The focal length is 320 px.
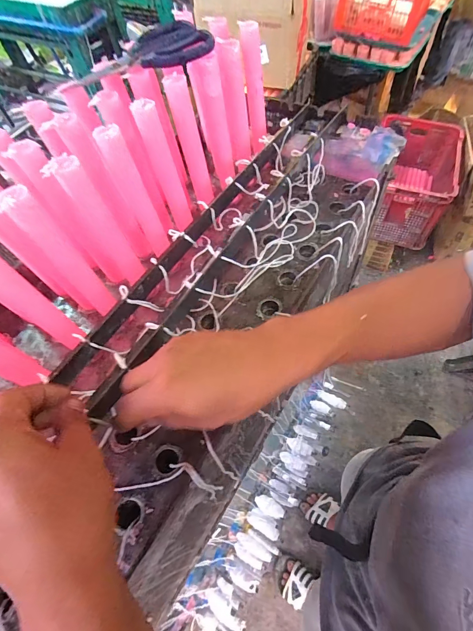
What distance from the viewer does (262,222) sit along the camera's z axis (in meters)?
0.470

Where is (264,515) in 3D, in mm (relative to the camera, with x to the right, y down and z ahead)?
(86, 604, 913)

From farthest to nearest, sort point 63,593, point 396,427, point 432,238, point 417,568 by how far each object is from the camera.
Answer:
point 432,238, point 396,427, point 417,568, point 63,593

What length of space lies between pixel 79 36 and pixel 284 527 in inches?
116.21

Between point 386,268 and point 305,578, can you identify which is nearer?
point 305,578

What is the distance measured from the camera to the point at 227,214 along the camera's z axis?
0.490 meters

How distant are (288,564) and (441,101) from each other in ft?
9.459

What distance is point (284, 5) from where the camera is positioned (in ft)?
3.878

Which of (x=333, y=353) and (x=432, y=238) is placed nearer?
(x=333, y=353)

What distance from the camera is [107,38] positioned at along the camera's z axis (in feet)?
7.364

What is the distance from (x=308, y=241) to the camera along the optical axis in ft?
1.451

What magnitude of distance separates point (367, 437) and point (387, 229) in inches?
37.04

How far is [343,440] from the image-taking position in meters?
1.285

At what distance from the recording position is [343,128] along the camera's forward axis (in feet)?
1.579

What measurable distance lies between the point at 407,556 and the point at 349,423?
1.136 meters

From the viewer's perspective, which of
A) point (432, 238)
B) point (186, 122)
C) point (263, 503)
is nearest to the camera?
point (186, 122)

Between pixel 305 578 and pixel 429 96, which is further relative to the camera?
pixel 429 96

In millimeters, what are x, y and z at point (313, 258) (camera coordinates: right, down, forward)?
(105, -74, 423)

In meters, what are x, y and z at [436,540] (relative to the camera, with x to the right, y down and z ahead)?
(0.167, 0.189, 0.241)

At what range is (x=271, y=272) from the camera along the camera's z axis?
16.50 inches

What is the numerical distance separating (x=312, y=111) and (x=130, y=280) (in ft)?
1.250

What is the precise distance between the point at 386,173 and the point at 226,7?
4.046ft

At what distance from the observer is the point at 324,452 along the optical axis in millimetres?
1060
